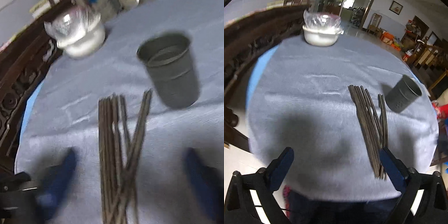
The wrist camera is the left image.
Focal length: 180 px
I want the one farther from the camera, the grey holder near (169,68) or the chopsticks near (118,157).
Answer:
chopsticks
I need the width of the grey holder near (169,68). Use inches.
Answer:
2.7
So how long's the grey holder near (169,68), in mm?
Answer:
122
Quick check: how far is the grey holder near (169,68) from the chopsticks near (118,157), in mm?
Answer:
159
